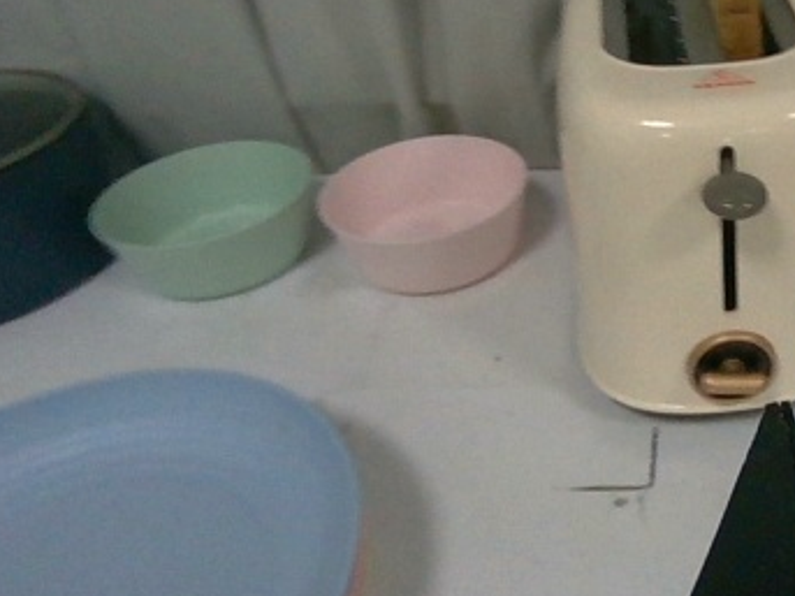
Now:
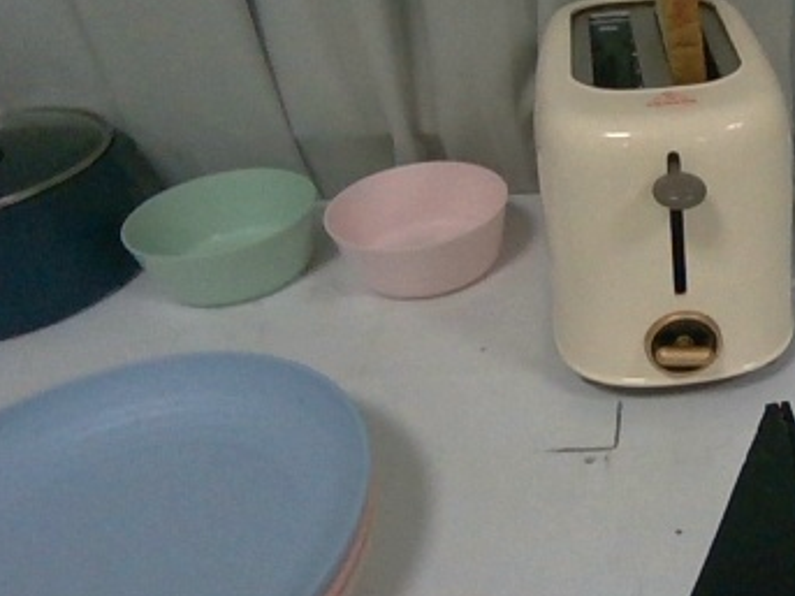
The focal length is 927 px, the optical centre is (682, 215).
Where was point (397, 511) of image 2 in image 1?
[394, 563]
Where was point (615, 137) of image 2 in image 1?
[655, 127]
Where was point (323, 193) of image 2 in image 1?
[321, 166]
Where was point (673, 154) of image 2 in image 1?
[726, 149]
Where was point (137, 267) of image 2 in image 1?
[110, 257]
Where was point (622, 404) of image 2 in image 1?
[659, 433]
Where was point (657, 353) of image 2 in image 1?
[701, 379]
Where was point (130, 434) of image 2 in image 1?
[93, 459]
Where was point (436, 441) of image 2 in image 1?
[442, 474]
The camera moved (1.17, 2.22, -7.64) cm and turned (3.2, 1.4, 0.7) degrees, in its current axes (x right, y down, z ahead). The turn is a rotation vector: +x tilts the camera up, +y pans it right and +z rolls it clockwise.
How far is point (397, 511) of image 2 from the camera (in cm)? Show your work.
Same point in image 1: (394, 563)
Lens distortion: small
Corrected for the turn = (394, 563) rotated by (-3.2, -1.4, -0.7) degrees = (367, 630)
Parallax in y = 630 - 511 = 119 px
Pixels from centre = 630 - 215 = 415 px
Depth = (focal length * move down - pixels from centre * move ahead) / parallax = (927 * 2.22 - 415 * (-7.64)) / 119 = (2057.94 - (-3170.6)) / 119 = 5228.54 / 119 = 43.9 cm
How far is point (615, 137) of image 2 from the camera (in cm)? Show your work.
Same point in image 1: (655, 127)
Lens distortion: small
Corrected for the turn = (655, 127) rotated by (-3.2, -1.4, -0.7) degrees = (632, 179)
Parallax in y = 179 - 137 = 42 px
Pixels from centre = 179 - 215 = -36 px
Depth = (focal length * move down - pixels from centre * move ahead) / parallax = (927 * 2.22 - (-36) * (-7.64)) / 42 = (2057.94 - 275.04) / 42 = 1782.9 / 42 = 42.5 cm
